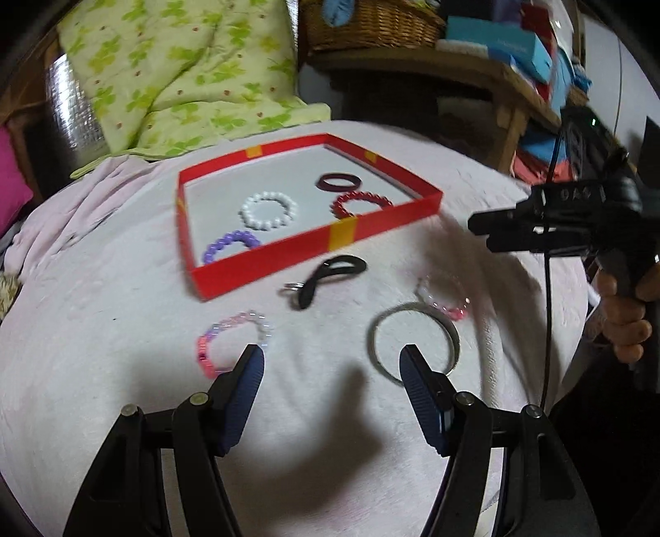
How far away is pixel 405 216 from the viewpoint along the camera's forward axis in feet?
0.798

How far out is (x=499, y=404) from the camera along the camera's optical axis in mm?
130

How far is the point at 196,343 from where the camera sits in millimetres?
161

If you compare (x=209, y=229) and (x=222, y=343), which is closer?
(x=222, y=343)

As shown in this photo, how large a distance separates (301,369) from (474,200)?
328 mm

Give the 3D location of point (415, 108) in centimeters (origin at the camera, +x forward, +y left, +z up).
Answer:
(78.7, -33.8, 69.1)

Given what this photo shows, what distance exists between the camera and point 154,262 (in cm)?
22.3

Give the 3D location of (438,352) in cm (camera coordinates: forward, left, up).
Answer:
(15.9, -7.5, -4.7)

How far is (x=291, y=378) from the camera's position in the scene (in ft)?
0.485

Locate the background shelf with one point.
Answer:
(412,66)

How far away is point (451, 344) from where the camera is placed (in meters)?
0.162

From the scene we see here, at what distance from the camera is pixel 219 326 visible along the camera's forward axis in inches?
6.71

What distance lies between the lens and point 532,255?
0.764 feet

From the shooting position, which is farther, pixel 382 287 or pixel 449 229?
pixel 449 229

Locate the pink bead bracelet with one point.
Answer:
(231, 347)

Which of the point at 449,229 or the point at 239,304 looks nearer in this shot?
the point at 239,304

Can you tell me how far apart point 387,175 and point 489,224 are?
194 mm

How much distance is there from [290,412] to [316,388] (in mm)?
21

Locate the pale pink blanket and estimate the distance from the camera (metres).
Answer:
(123,372), 0.139 metres

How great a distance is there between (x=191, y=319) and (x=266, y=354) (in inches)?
2.80
